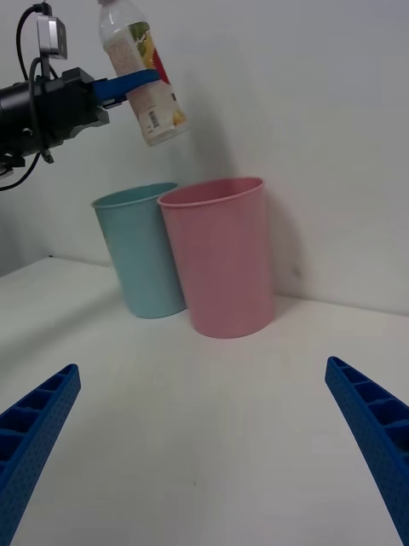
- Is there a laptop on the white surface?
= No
- whether the PET bottle at (152, 104) is farther from the viewer than the pink bin at (221, 256)
Write 1 for yes and 0 for no.
= 0
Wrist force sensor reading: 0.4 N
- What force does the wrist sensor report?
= 0.4 N
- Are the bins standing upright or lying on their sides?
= Standing upright
- The light blue bin at (141, 251) is how far from the camera, in cm? Roughly is fine. Number only.
= 56
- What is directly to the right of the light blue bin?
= A pink bin
